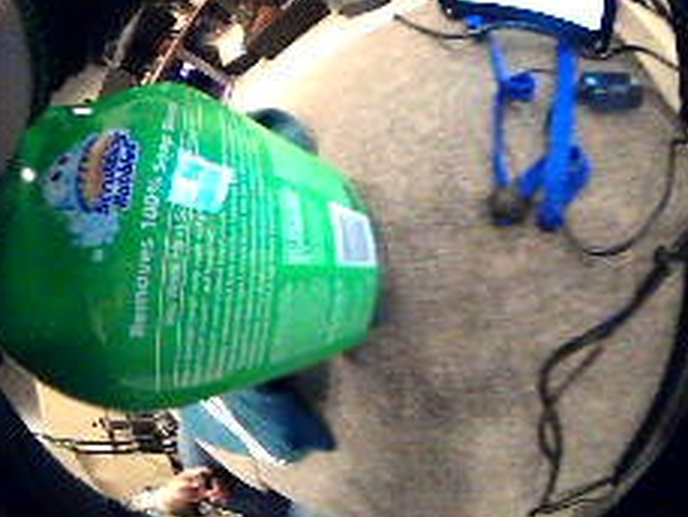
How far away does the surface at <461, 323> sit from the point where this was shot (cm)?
The surface at <461, 323> sits about 11.4 centimeters away.
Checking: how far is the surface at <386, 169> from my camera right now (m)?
The camera is 0.140 meters from the surface at <386, 169>.
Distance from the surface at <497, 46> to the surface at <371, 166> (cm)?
Roughly 13.5 centimeters.
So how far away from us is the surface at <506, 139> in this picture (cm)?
Close to 10.2 centimeters.
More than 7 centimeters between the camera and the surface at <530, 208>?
Yes
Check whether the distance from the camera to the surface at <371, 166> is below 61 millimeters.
No
